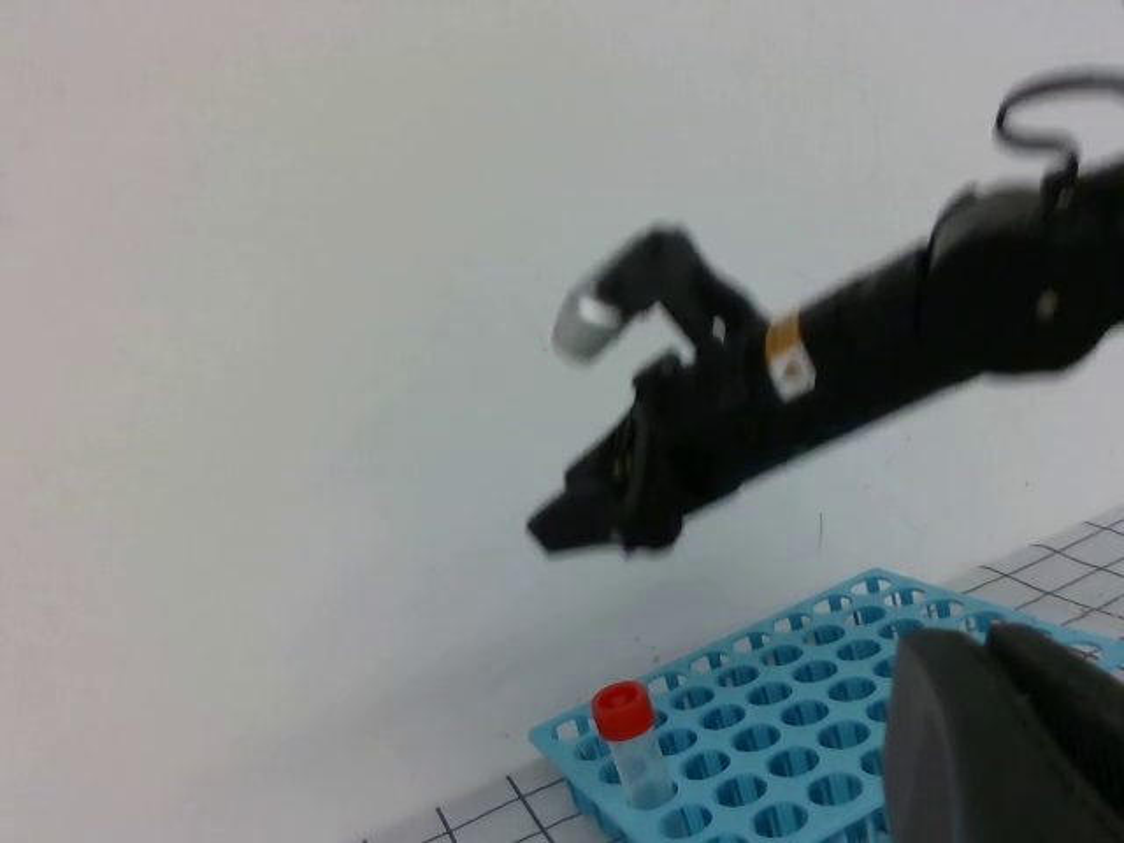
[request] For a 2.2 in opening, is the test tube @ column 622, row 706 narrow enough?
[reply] yes
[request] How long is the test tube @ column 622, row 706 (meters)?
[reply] I'd put the test tube @ column 622, row 706 at 0.063 m.
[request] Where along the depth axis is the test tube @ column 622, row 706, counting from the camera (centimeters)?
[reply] It's about 53.3 cm away.
